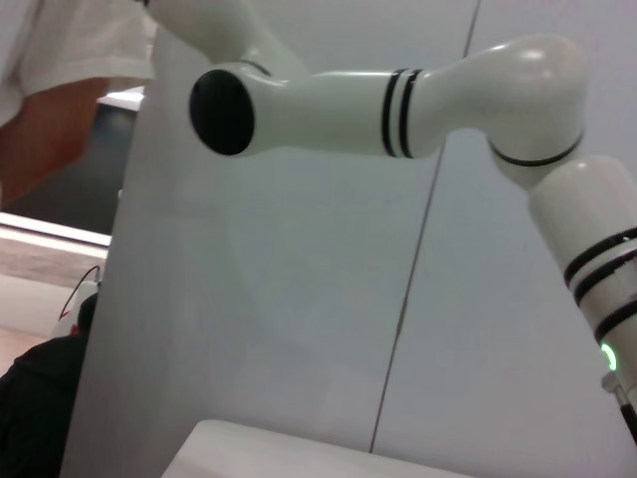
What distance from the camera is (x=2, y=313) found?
238.0 centimetres

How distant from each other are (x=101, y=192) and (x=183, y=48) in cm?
256.0

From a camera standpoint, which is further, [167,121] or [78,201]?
[78,201]

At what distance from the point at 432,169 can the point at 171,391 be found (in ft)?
1.382

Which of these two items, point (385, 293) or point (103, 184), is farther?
point (103, 184)

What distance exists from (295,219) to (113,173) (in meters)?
2.607

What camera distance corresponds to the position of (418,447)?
0.769 meters

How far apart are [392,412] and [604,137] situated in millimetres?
437

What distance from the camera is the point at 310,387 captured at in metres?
0.753

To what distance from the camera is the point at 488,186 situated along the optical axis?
2.481 feet

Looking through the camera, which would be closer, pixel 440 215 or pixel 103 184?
pixel 440 215

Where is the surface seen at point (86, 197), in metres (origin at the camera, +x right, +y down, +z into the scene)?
(-1.215, -0.218, 3.088)

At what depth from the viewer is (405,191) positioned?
2.456 ft

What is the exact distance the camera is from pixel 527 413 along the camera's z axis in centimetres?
77.7

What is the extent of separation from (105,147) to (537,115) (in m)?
3.018

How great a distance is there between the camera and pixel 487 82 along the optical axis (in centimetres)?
37.7

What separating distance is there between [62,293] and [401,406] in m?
2.199

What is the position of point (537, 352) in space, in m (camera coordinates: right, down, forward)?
(0.271, 0.142, 0.774)

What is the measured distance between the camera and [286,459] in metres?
0.670

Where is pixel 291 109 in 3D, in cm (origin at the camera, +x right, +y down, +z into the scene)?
(-2.4, -9.3, 42.6)

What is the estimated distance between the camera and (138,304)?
2.406 feet
